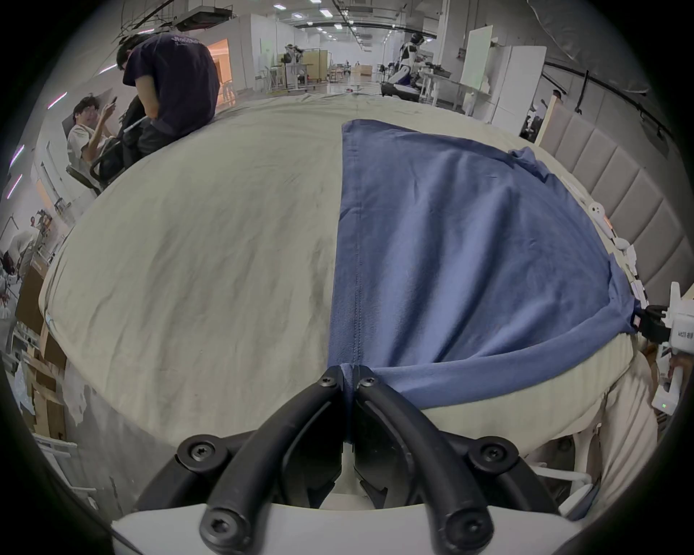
| camera distance point (306, 214) minus point (231, 295) | 51mm |
| estimated depth of point (262, 338) | 129mm |
| point (201, 341) distance to camera | 123mm |
| point (528, 295) camera distance | 147mm |
| spatial distance point (231, 295) to point (215, 206) | 132mm |
| point (215, 206) z-depth | 203mm |
| depth at point (407, 185) | 211mm |
| Distance (point (262, 338), point (306, 214)) | 125mm |
